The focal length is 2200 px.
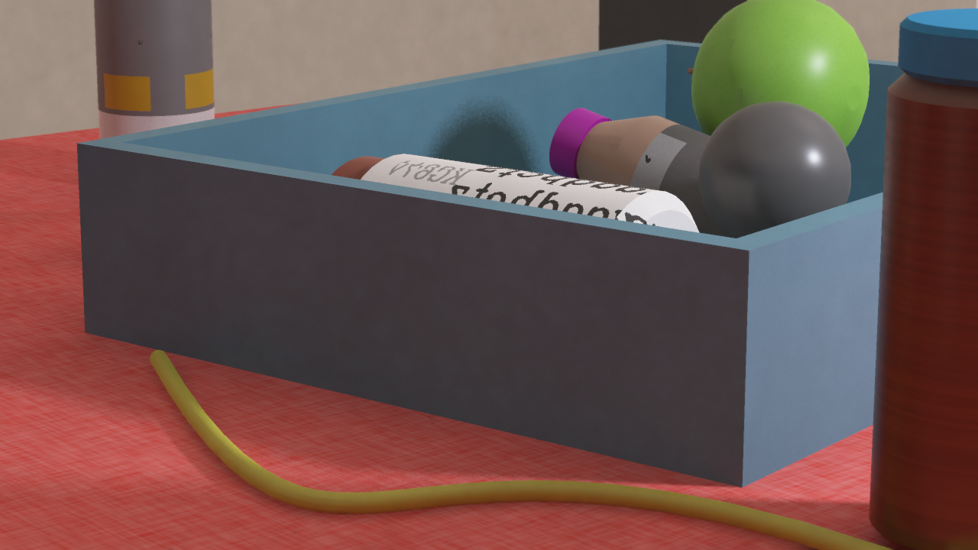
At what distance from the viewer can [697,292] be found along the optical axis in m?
0.675

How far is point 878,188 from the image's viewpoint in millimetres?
1069

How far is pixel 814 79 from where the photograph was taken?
34.56 inches

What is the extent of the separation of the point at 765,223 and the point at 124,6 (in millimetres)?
434

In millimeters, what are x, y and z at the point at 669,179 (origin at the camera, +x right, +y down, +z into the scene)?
(72, -38, 875)

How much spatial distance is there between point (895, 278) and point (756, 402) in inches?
3.53

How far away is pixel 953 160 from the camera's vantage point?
0.579 meters

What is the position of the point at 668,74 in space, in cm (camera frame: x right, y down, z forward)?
(9.3, -10.3, 113.3)

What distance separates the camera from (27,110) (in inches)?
176.27

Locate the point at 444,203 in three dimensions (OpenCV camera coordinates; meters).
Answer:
(-0.015, -0.024, 0.732)

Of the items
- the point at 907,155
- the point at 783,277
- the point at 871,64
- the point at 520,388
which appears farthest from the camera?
the point at 871,64

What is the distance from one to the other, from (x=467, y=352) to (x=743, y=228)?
131 millimetres

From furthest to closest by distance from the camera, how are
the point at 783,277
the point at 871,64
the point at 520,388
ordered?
the point at 871,64 > the point at 520,388 > the point at 783,277

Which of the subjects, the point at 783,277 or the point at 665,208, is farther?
the point at 665,208

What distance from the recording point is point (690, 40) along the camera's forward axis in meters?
3.549

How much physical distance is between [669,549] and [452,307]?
0.479 feet

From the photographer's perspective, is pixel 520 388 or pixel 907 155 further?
pixel 520 388

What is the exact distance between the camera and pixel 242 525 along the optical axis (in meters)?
0.644

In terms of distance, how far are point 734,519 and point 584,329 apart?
0.308ft

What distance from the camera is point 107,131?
1133 millimetres

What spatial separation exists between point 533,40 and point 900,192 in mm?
4762

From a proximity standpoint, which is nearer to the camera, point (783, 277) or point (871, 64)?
point (783, 277)

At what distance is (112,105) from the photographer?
1.126 metres
